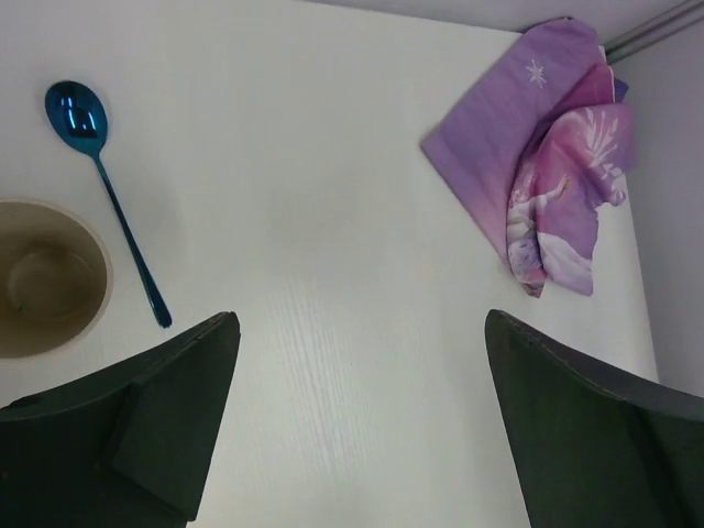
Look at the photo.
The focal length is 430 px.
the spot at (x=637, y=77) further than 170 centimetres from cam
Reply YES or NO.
NO
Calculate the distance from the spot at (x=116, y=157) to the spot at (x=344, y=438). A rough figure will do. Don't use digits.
thirty-four centimetres
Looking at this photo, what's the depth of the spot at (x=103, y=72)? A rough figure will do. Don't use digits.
thirty-seven centimetres
